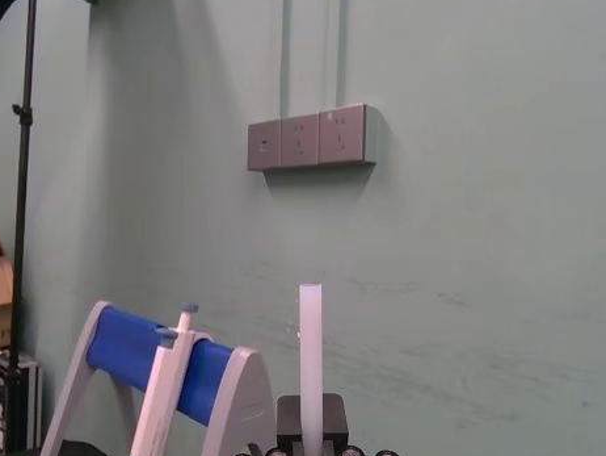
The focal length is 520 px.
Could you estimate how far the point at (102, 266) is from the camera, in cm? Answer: Around 140.1cm.
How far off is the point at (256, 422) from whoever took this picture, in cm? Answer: 44.7cm, roughly.
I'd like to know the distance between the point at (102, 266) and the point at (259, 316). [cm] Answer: It's about 64.0cm.
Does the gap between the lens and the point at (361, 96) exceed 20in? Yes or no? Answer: Yes.
